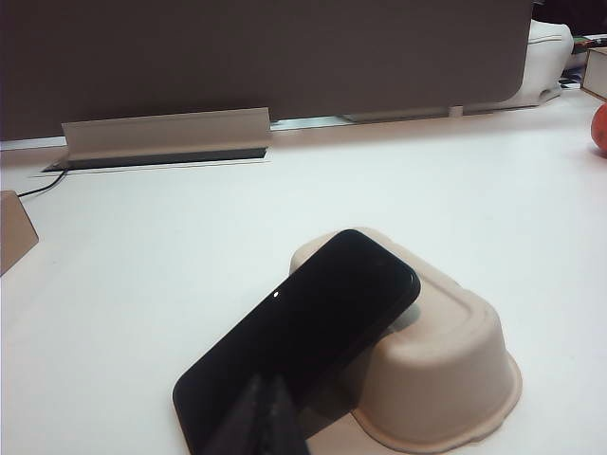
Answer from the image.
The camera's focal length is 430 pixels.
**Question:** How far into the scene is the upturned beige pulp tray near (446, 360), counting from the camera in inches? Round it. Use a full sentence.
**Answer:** The camera sees the upturned beige pulp tray near (446, 360) at a depth of 9 in.

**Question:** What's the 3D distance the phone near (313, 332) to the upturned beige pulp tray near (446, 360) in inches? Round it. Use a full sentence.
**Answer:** The straight-line distance between the phone near (313, 332) and the upturned beige pulp tray near (446, 360) is 3 in.

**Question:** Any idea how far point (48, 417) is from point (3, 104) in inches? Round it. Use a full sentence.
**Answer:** distance from point (48, 417) to point (3, 104) is roughly 29 in

